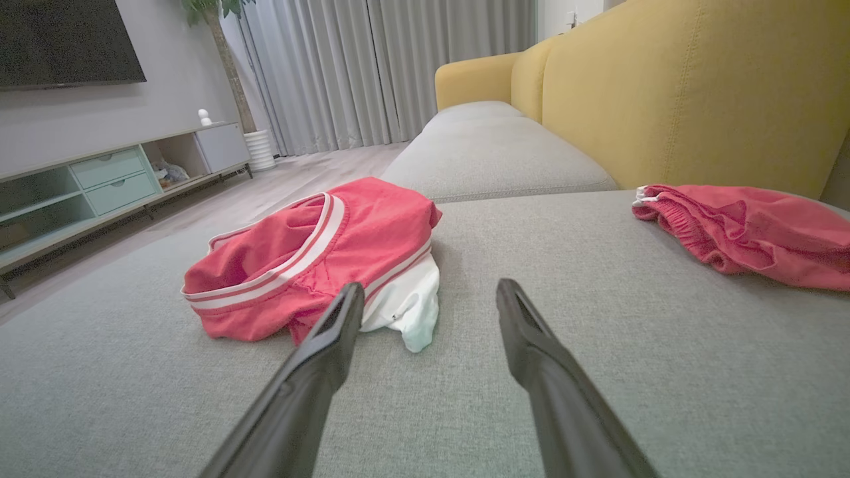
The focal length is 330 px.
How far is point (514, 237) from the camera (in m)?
0.35
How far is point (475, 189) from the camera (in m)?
0.67
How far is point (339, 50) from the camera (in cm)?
341.7
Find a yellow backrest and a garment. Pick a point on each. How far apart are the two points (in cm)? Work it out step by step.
Yellow backrest: pixel (698, 85), depth ≈ 49.0 cm
Garment: pixel (346, 236), depth ≈ 26.9 cm
Gap in the image plane ≈ 55.3 cm
Depth gap = 49.0 - 26.9 = 22.1 cm
Total distance = √(gap in the image plane² + depth gap²) = √(55.3² + 22.1²) = 59.6 cm
